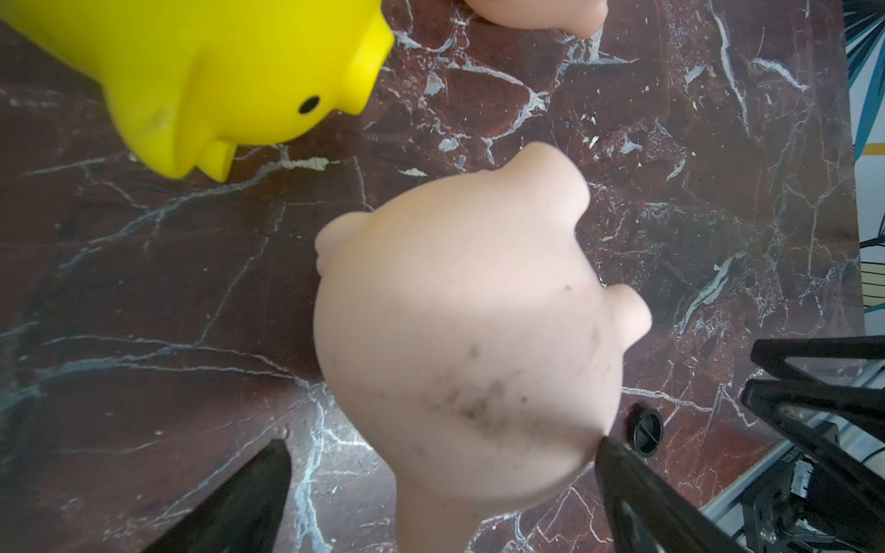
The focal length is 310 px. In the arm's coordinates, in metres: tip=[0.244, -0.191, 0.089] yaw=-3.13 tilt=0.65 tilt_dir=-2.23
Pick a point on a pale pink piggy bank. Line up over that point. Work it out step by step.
Pale pink piggy bank: pixel (474, 335)
Going straight down, the gripper lands at: (379, 381)
Gap right in the picture ≈ 0.001 m
Gap up in the picture ≈ 0.035 m
Picture right, in the arm's axes = (cos(yaw), sin(yaw)) = (cos(-3.13), sin(-3.13)) = (-1.000, -0.012)
Picture up, in the arm's axes = (-sin(yaw), cos(yaw)) = (0.012, -1.000)
Move = gap right * picture right + gap up * picture up = 0.001 * (-1.000, -0.012) + 0.035 * (0.012, -1.000) = (-0.001, -0.035) m
New position = tip + move = (0.244, -0.191) + (-0.001, -0.035) = (0.243, -0.226) m
Distance to move = sqrt((-0.001)^2 + (-0.035)^2) = 0.035 m
Lined up already (within 0.02 m)? 0.035 >= 0.02, so no
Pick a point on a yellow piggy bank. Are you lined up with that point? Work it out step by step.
Yellow piggy bank: pixel (216, 75)
Going straight down, the gripper lands at: (379, 381)
Gap right in the picture ≈ -0.059 m
Gap up in the picture ≈ 0.095 m
Picture right, in the arm's axes = (cos(yaw), sin(yaw)) = (cos(-3.13), sin(-3.13)) = (-1.000, -0.012)
Picture up, in the arm's axes = (-sin(yaw), cos(yaw)) = (0.012, -1.000)
Move = gap right * picture right + gap up * picture up = -0.059 * (-1.000, -0.012) + 0.095 * (0.012, -1.000) = (0.060, -0.094) m
New position = tip + move = (0.244, -0.191) + (0.060, -0.094) = (0.304, -0.285) m
Distance to move = sqrt(0.060^2 + (-0.094)^2) = 0.112 m
Lined up (within 0.02 m)? 0.112 >= 0.02, so no
